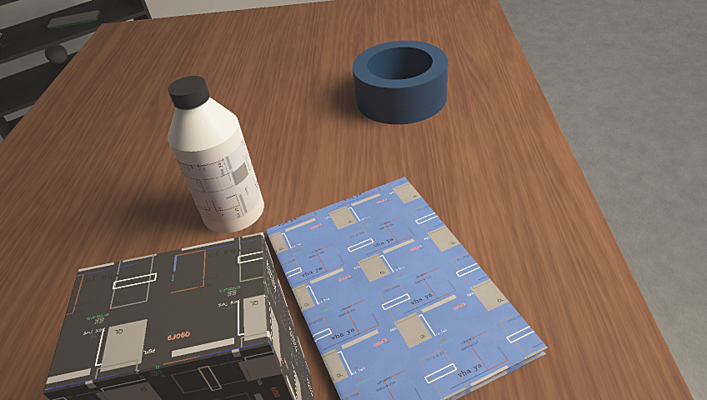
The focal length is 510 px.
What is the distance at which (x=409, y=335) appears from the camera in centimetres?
37.3

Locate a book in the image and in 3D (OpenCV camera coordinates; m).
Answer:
(398, 300), at (0.035, 0.078, 0.397)

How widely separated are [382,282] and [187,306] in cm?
20.5

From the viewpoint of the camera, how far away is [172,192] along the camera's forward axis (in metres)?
0.537

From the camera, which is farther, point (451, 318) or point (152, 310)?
point (451, 318)

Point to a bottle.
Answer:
[213,157]

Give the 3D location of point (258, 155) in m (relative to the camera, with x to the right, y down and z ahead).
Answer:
(-0.107, -0.050, 0.567)

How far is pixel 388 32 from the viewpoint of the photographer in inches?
29.60

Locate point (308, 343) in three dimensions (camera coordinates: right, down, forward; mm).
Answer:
(-35, 110, 388)

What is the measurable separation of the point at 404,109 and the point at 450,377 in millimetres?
314

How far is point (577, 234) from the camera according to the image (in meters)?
0.437

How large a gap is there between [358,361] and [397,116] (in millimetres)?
301

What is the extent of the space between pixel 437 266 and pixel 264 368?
221 mm

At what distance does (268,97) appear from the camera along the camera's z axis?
654 mm

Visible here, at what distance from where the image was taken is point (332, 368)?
361 millimetres

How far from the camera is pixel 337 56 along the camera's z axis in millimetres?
716

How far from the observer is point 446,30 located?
0.738 m

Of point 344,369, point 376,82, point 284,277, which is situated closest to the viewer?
point 344,369

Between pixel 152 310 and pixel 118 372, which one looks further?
pixel 152 310
